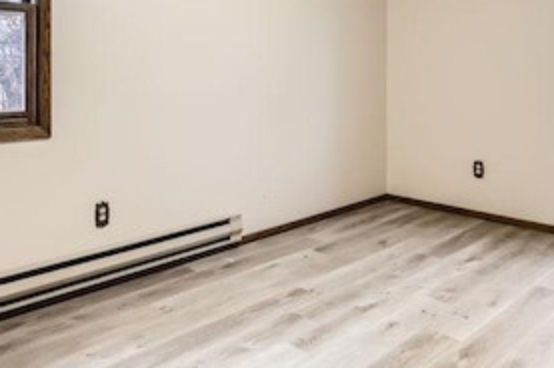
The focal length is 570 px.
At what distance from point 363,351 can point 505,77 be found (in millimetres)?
2671

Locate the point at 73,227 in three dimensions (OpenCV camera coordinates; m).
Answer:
(-1.08, 0.21, 3.07)

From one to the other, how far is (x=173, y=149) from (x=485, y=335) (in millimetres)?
1942

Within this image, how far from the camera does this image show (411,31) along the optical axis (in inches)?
189

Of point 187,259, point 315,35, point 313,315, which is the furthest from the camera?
point 315,35

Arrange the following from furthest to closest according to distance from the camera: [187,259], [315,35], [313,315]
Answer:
[315,35]
[187,259]
[313,315]

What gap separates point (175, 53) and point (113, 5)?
1.62 ft

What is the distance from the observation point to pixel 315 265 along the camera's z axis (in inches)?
142

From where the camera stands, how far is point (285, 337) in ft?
8.89

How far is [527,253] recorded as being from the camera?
3.85m

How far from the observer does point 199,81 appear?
11.7 ft

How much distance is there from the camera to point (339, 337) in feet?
8.90

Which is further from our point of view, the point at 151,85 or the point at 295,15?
the point at 295,15

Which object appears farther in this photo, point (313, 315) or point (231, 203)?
point (231, 203)

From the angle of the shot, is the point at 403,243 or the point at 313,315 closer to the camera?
the point at 313,315

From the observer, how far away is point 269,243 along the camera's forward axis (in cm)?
405

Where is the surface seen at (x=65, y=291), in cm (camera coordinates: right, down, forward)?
(-109, 53, 305)

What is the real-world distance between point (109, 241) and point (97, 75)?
3.01ft

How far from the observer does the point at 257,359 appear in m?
2.52

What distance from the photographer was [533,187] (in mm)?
4334

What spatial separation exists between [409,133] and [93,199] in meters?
2.88

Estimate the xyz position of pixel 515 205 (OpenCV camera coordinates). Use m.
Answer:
(1.79, 0.13, 4.45)

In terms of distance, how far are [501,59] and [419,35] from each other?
73 centimetres
